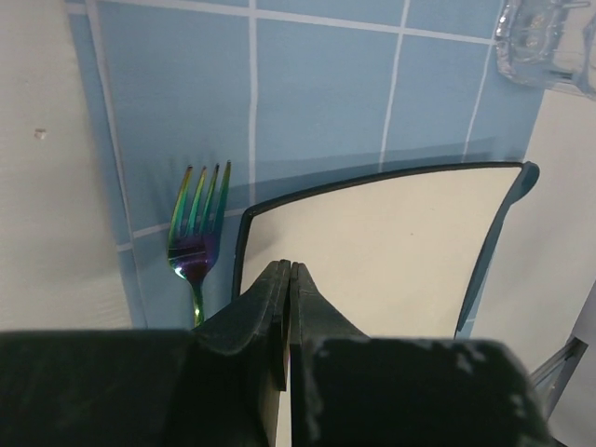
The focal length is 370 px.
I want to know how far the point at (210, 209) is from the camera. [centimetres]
15.9 centimetres
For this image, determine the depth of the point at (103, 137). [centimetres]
12.6 centimetres
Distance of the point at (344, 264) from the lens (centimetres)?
21.6 centimetres
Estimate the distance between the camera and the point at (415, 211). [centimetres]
23.1 centimetres
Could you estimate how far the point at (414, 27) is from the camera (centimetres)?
18.3 centimetres
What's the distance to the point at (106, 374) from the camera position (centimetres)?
3.2 centimetres
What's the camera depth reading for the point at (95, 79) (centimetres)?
11.8 centimetres
